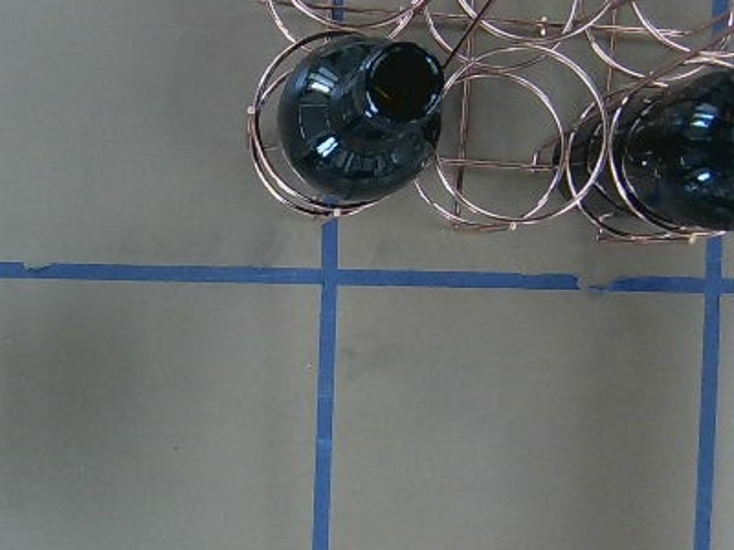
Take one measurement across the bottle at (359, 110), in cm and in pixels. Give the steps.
Physical size ≈ 7.0 cm
Endpoints: (352, 202), (365, 37)
Size in pixels = √((365 - 352)² + (202 - 37)²) = 166 px
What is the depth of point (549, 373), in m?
0.528
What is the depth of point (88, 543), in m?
0.533
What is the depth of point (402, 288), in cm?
52.7
